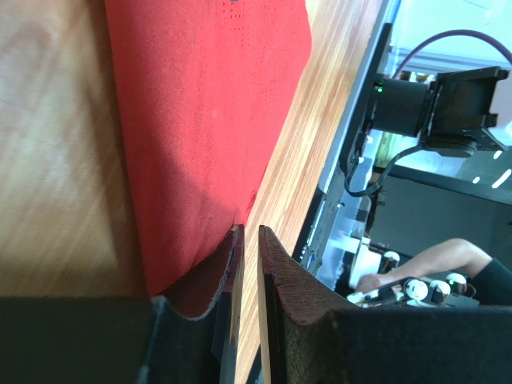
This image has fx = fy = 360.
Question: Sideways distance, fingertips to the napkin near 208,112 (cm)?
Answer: Left: 1.1 centimeters

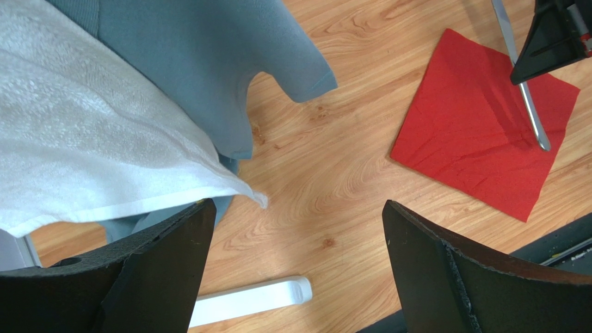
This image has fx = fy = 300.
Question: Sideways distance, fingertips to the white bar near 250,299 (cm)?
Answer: Left: 6.0 centimeters

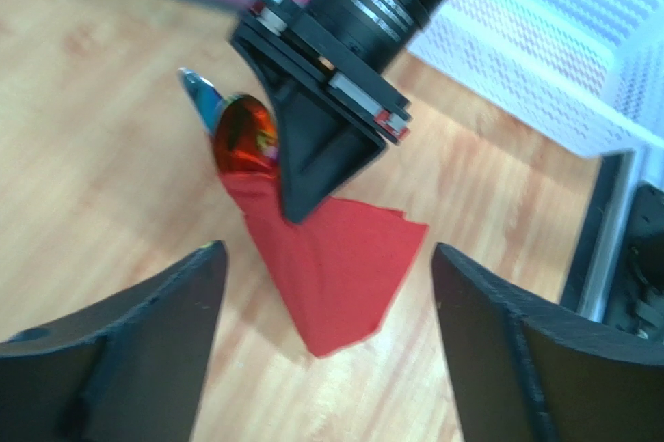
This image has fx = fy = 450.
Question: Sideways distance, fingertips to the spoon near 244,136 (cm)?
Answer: Left: 5.3 centimeters

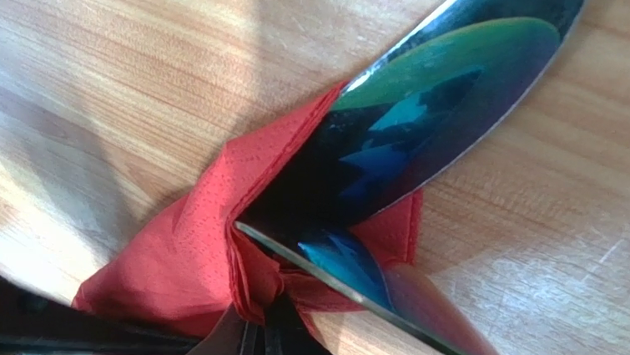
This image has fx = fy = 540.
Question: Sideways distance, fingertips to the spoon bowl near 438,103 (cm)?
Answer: Right: 2.4 centimeters

